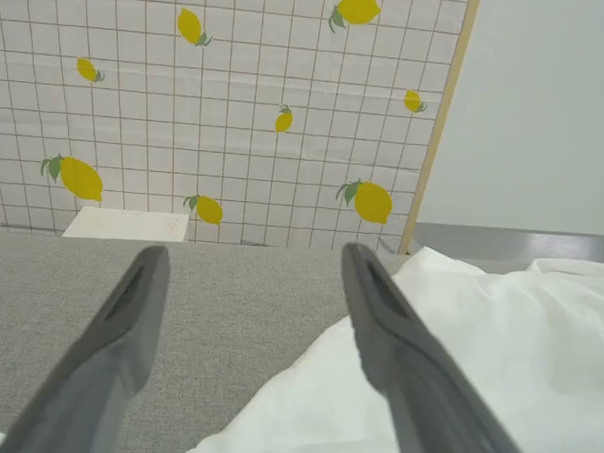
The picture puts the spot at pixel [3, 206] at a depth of 84.1cm.
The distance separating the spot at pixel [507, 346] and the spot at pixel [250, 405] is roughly 16.0cm.
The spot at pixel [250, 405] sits 22.8cm from the camera.
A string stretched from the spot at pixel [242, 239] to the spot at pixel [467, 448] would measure 88.8cm.
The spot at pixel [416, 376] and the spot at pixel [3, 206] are 99.5cm apart.
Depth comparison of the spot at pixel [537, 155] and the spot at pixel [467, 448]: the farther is the spot at pixel [537, 155].
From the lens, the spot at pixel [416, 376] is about 7.9cm away.
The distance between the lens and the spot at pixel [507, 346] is 28.4cm.
